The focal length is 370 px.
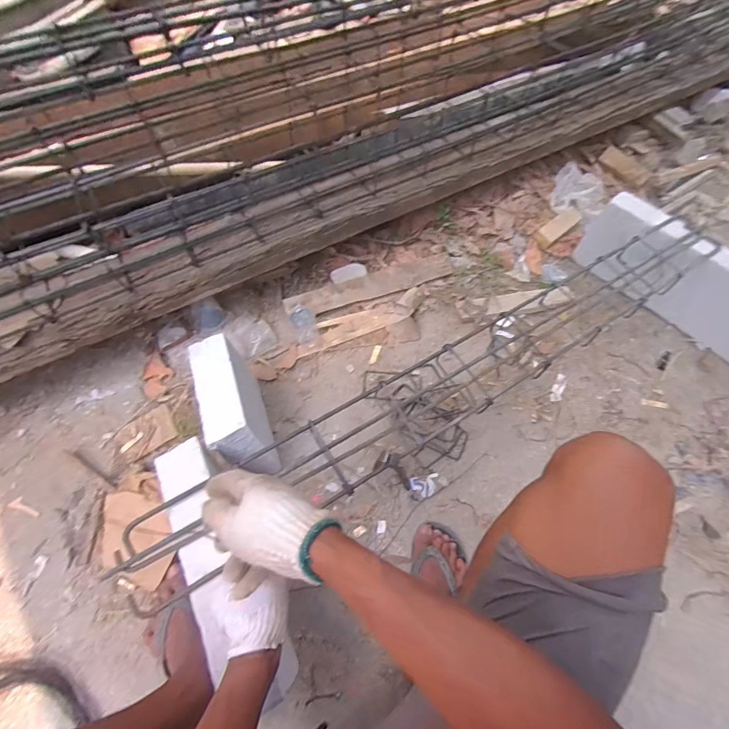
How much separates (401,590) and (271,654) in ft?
0.826

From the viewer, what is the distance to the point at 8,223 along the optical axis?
2.331 feet

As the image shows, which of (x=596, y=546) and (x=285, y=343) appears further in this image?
(x=285, y=343)

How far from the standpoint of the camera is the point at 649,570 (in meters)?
0.368

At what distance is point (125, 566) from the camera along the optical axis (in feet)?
1.701

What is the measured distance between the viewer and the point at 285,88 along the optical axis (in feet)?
2.601

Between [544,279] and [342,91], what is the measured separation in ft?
2.369

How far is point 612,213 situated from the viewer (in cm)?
93.8

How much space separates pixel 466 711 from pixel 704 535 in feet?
2.489

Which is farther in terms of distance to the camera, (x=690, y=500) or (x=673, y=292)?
(x=673, y=292)

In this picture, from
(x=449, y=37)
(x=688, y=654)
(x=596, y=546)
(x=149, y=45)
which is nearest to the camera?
(x=596, y=546)

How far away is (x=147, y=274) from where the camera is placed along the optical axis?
80.9cm

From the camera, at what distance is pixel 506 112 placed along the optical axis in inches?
38.76

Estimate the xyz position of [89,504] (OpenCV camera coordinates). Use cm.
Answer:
(-54.1, 27.6, 73.7)

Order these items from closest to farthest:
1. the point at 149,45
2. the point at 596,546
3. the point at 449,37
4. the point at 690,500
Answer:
the point at 596,546
the point at 690,500
the point at 449,37
the point at 149,45

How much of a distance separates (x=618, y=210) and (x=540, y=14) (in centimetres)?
49.4

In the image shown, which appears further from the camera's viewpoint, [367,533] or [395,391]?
[395,391]

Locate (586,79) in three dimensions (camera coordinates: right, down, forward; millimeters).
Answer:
(611, -784, 1030)

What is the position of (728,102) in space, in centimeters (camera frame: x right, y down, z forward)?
(124.3, -89.5, 127.5)

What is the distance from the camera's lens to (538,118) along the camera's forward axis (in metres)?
1.027

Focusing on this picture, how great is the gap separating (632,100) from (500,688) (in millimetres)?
1524

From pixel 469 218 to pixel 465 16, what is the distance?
448 mm

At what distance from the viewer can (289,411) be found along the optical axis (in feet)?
2.822
